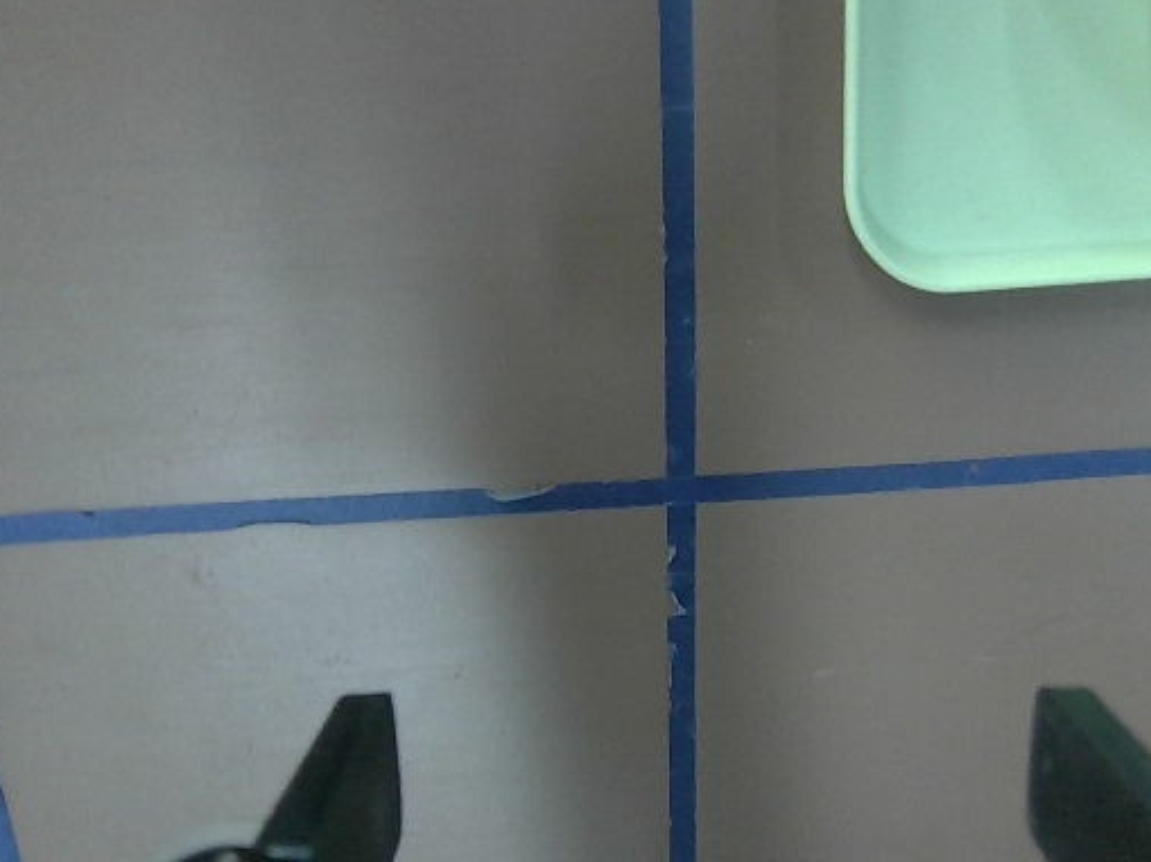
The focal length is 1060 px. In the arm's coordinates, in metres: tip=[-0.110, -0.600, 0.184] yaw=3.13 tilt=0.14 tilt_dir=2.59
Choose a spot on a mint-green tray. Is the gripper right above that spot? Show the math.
Mint-green tray: at (1048, 134)
Going straight down, the gripper lands at: (613, 420)
Gap right in the picture ≈ 0.136 m
Gap up in the picture ≈ 0.086 m
Picture right, in the arm's axes = (cos(yaw), sin(yaw)) = (cos(3.13), sin(3.13)) = (-1.000, 0.012)
Picture up, in the arm's axes = (-sin(yaw), cos(yaw)) = (-0.012, -1.000)
Move = gap right · picture right + gap up · picture up = 0.136 · (-1.000, 0.012) + 0.086 · (-0.012, -1.000) = (-0.137, -0.084) m
Goal = tip + move = (-0.110, -0.600) + (-0.137, -0.084) = (-0.247, -0.684) m
Length of the move = √((-0.137)² + (-0.084)²) = 0.161 m
Lined up (within 0.02 m)? 0.161 ≥ 0.02, so no
